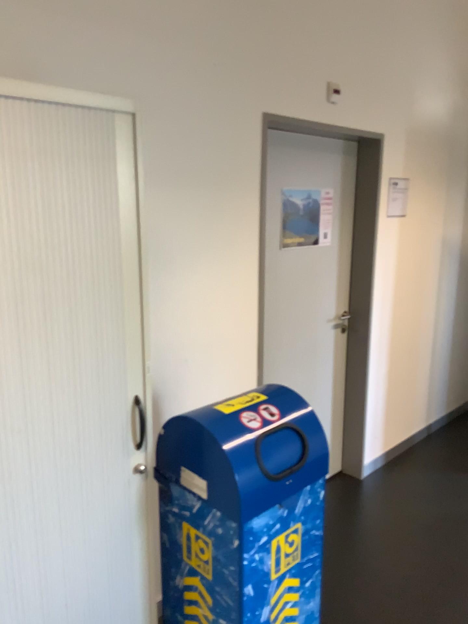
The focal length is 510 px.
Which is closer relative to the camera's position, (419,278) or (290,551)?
(290,551)

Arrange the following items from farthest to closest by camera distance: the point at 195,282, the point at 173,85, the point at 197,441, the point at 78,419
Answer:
the point at 195,282 → the point at 173,85 → the point at 197,441 → the point at 78,419

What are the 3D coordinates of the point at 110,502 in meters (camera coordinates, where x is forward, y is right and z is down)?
(1.33, -0.32, 0.51)

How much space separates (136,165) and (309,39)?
3.64ft

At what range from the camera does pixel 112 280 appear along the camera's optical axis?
124 cm

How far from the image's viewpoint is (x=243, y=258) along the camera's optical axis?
219 centimetres

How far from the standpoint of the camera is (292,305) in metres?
2.67

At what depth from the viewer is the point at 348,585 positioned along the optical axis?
2244 millimetres

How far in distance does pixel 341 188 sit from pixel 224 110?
42.7 inches

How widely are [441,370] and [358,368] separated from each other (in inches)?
39.9

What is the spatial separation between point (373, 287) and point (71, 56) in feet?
6.77

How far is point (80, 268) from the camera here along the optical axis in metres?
1.17

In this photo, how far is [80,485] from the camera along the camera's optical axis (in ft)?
4.14

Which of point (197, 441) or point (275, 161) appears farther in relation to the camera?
point (275, 161)

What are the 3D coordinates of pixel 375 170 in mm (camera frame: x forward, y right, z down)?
(2834, 788, -744)

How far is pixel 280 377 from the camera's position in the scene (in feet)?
8.87

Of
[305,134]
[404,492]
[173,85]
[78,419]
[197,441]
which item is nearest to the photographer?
[78,419]

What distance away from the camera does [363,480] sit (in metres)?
3.13

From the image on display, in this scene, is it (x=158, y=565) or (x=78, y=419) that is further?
(x=158, y=565)

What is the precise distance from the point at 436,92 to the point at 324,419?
2117 mm

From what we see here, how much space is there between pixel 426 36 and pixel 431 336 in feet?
6.23

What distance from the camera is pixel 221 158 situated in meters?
2.00

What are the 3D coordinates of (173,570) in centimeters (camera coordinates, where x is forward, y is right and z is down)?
(152, -18, 79)
